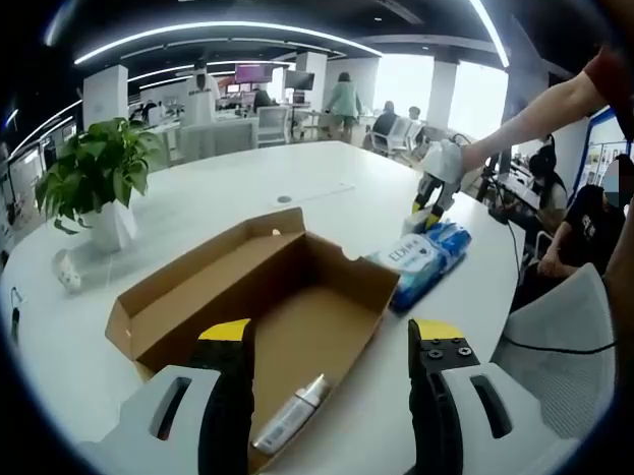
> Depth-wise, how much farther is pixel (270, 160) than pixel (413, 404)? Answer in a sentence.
In this image, pixel (270, 160) is behind pixel (413, 404) by roughly 811mm.
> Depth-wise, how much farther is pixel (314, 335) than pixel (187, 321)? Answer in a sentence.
In this image, pixel (314, 335) is behind pixel (187, 321) by roughly 88mm.
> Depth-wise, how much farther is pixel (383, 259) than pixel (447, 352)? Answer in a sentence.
In this image, pixel (383, 259) is behind pixel (447, 352) by roughly 251mm.
